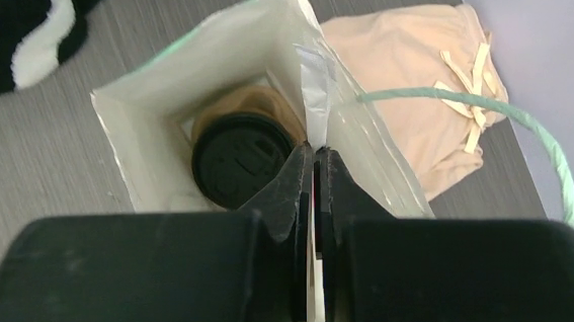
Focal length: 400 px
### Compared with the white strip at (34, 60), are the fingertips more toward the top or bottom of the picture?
bottom

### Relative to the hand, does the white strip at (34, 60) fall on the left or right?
left

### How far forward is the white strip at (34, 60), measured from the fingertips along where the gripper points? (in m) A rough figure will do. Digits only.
0.20

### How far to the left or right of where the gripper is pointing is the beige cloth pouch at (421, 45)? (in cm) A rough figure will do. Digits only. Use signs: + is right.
13

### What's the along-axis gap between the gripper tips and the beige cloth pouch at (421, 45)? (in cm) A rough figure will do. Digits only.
33

